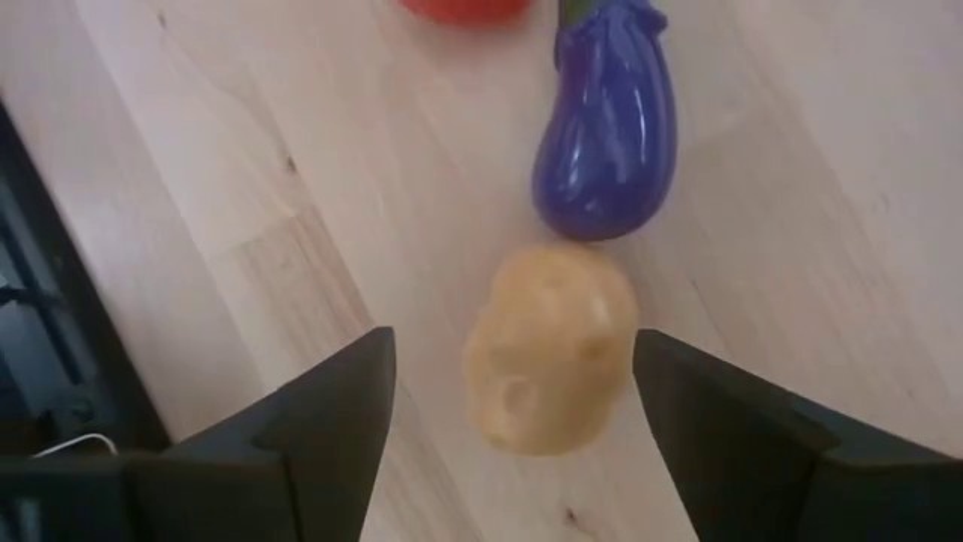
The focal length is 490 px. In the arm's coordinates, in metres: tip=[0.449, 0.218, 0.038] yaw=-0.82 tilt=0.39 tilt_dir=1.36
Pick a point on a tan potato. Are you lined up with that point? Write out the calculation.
Tan potato: pixel (549, 366)
Going straight down, the gripper lands at: (531, 345)
Offset right in the picture ≈ 0.004 m
Offset up in the picture ≈ -0.004 m
Picture right, in the arm's axes = (cos(yaw), sin(yaw)) = (cos(-0.82), sin(-0.82)) = (0.682, -0.731)
Picture up, in the arm's axes = (-sin(yaw), cos(yaw)) = (0.731, 0.682)
Move = offset right × picture right + offset up × picture up = 0.004 × (0.682, -0.731) + (-0.004) × (0.731, 0.682) = (0.000, -0.006) m
Goal = tip + move = (0.449, 0.218) + (0.000, -0.006) = (0.449, 0.212) m
Length of the move = √(0.000² + (-0.006)²) = 0.006 m
Lined up (within 0.02 m)? 0.006 < 0.02, so yes
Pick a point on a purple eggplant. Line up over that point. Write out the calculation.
Purple eggplant: pixel (611, 136)
Going straight down, the gripper lands at: (531, 345)
Offset right in the picture ≈ 0.017 m
Offset up in the picture ≈ 0.049 m
Picture right, in the arm's axes = (cos(yaw), sin(yaw)) = (cos(-0.82), sin(-0.82)) = (0.682, -0.731)
Picture up, in the arm's axes = (-sin(yaw), cos(yaw)) = (0.731, 0.682)
Move = offset right × picture right + offset up × picture up = 0.017 × (0.682, -0.731) + 0.049 × (0.731, 0.682) = (0.047, 0.021) m
Goal = tip + move = (0.449, 0.218) + (0.047, 0.021) = (0.496, 0.239) m
Length of the move = √(0.047² + 0.021²) = 0.051 m
Lined up before moving (within 0.02 m)? 0.051 ≥ 0.02, so no
